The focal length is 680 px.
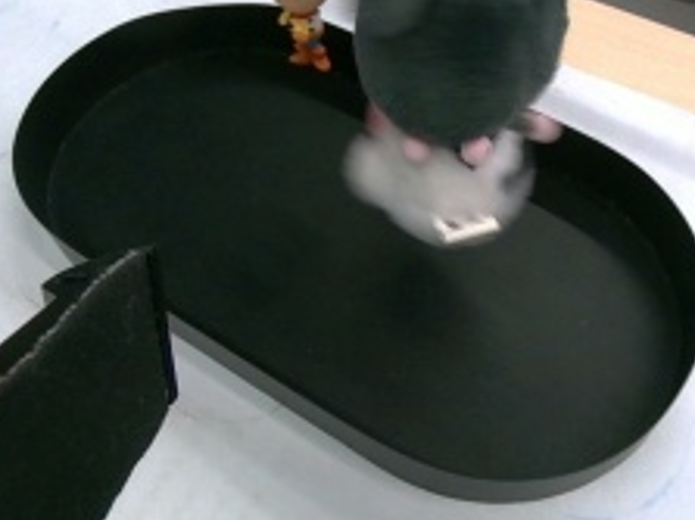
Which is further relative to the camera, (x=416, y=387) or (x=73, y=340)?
(x=416, y=387)

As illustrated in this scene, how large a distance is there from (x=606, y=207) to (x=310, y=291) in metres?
0.131

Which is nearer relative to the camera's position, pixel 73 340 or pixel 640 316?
pixel 73 340

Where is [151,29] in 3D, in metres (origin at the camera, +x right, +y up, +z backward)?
(-0.094, 0.112, -0.338)

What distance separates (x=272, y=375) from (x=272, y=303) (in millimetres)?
53

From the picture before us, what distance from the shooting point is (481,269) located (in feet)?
0.899

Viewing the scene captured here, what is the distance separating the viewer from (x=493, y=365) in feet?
0.824

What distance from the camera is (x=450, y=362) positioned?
0.833ft

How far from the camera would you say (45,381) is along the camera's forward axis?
2.71 inches

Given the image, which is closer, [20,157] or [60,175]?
[20,157]

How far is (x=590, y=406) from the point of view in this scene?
0.238m

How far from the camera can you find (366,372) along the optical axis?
25.6cm

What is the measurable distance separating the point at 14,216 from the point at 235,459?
15.7cm

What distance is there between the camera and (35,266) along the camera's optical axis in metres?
0.297

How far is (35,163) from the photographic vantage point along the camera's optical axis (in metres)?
0.310

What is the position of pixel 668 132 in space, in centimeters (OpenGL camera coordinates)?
(15.4, 6.1, -30.9)

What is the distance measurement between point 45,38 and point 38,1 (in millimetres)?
36

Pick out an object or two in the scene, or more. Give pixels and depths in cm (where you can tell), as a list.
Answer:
- grey plush toy [459,14]
- oval black tray [674,260]: 25.5 cm
